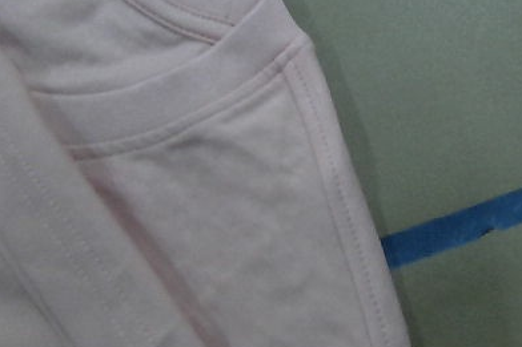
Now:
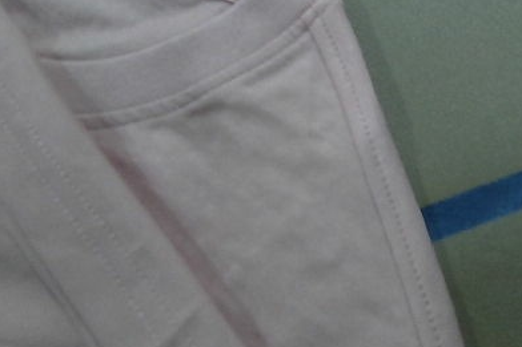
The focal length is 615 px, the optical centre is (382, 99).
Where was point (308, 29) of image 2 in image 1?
[281, 71]
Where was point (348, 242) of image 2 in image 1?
[313, 269]
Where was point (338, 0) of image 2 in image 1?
[310, 44]
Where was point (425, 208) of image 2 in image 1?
[384, 238]
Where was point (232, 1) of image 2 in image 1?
[212, 43]
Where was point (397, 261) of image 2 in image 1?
[357, 287]
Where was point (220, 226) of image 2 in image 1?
[196, 252]
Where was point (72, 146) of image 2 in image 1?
[61, 176]
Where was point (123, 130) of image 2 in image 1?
[108, 161]
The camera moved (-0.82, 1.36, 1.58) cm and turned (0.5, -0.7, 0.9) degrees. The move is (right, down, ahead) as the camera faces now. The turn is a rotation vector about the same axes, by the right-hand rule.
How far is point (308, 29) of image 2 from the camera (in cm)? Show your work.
Same point in image 1: (281, 71)
Lens distortion: small
Without the rotation = (281, 71) rotated by (-0.5, 0.7, -0.9) degrees = (288, 78)
Shift in y = 78 - 29 = 49 px
Pixels from centre = 78 - 99 = -21 px
Depth = (focal length * move down - pixels from centre * move ahead) / shift = (615 * 1.36 - (-21) * 1.58) / 49 = (836.4 - (-33.18)) / 49 = 869.58 / 49 = 17.7 cm
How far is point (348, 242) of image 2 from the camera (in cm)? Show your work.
Same point in image 1: (313, 269)
Lens distortion: small
Without the rotation = (313, 269) rotated by (-0.5, 0.7, -0.9) degrees = (323, 276)
Shift in y = 276 - 242 = 34 px
Pixels from centre = 276 - 99 = 177 px
Depth = (focal length * move down - pixels from centre * move ahead) / shift = (615 * 1.36 - 177 * 1.58) / 34 = (836.4 - 279.66) / 34 = 556.74 / 34 = 16.4 cm
